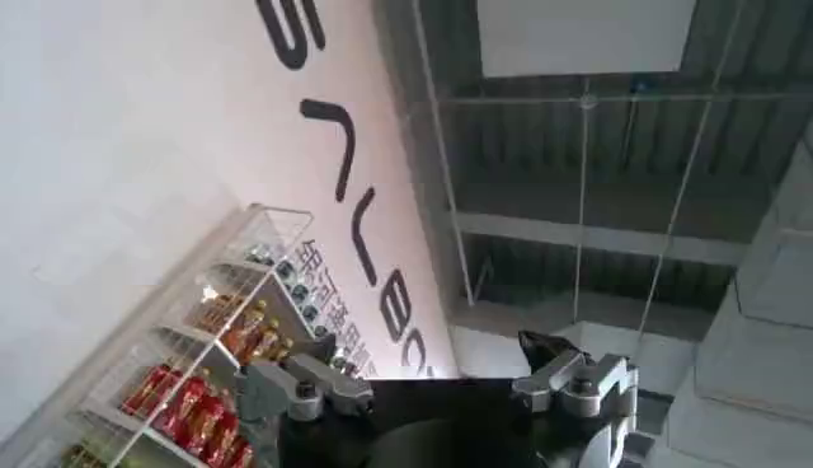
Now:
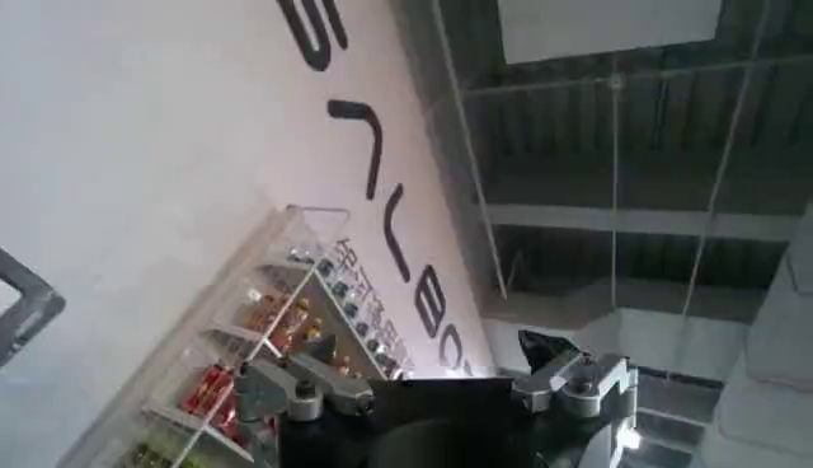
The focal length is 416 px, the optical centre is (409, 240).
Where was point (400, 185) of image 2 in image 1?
[371, 188]
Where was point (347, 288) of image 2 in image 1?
[307, 290]
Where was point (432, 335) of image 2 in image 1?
[396, 339]
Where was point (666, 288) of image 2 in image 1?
[625, 304]
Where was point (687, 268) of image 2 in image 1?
[646, 287]
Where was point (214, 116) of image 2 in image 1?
[177, 109]
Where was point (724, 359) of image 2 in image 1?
[675, 374]
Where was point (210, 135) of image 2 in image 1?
[172, 128]
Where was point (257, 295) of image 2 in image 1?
[212, 295]
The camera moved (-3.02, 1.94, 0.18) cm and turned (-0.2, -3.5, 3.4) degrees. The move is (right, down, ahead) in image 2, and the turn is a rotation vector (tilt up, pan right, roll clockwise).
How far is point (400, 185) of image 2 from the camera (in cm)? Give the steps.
In image 1: (371, 188)
Lens distortion: small
With the camera's turn undone = (371, 188) rotated by (0.2, 3.5, -3.4) degrees = (393, 188)
Parallax in x = 393 - 400 = -7 px, too small to triangulate
Depth ~ 190.8 cm
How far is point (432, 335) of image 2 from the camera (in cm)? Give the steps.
In image 1: (396, 339)
Lens distortion: small
With the camera's turn undone = (396, 339) rotated by (0.2, 3.5, -3.4) degrees = (427, 337)
Parallax in x = 427 - 432 = -5 px, too small to triangulate
Depth ~ 237.1 cm
